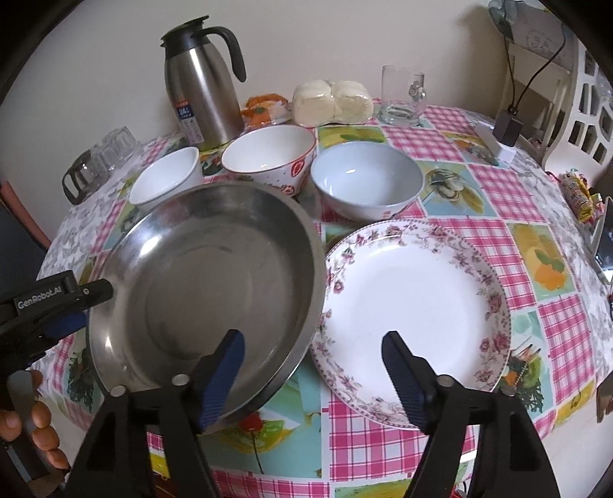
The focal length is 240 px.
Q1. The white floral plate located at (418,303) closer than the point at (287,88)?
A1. Yes

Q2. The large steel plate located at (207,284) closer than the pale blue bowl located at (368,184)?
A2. Yes

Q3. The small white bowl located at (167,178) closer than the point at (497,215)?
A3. No

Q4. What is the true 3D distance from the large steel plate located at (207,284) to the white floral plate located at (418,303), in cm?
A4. ~18.8 centimetres

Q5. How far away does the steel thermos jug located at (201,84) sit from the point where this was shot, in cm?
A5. ~27.8 centimetres

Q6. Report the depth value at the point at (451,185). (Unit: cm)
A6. ~27.0 centimetres

